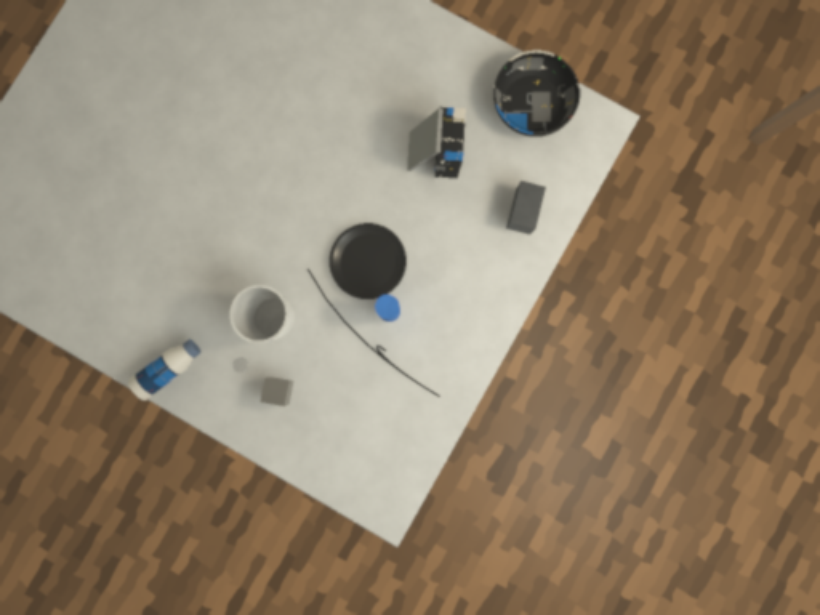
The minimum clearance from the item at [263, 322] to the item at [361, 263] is 84mm.
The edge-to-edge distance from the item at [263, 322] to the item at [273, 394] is 60mm.
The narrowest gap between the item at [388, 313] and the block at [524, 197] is 226mm.
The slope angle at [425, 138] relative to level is 67 degrees.
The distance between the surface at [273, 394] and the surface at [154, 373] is 194mm.
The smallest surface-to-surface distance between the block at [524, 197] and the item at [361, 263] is 177mm.
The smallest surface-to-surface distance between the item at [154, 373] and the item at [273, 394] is 118mm.
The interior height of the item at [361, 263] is 8mm.
